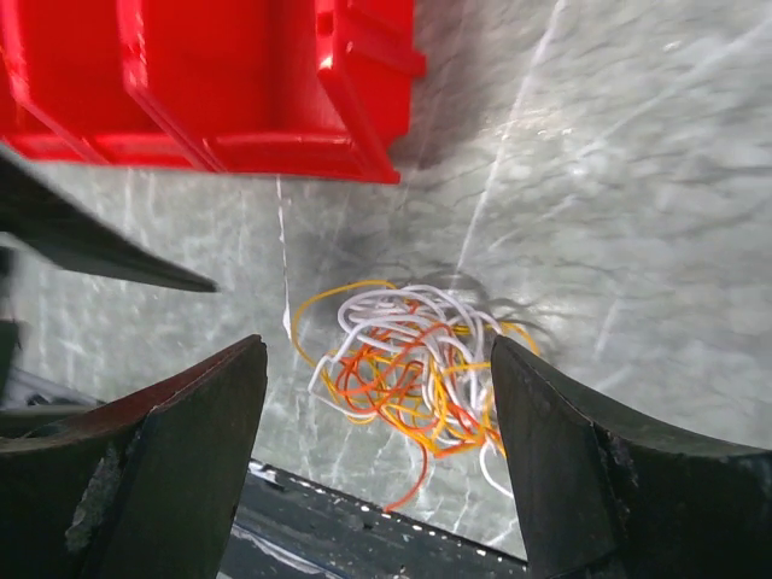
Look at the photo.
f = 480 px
required lateral move for the red plastic three-compartment tray located at [287, 87]:
Left
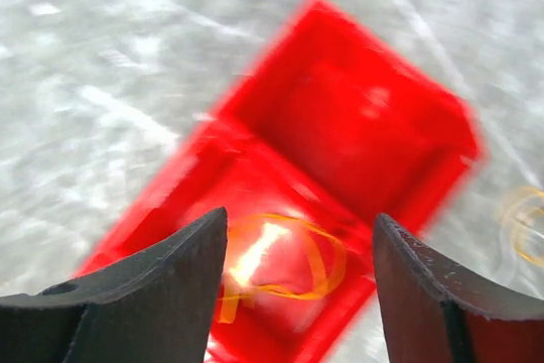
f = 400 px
required lateral move for the red tray located at [334, 135]:
Right
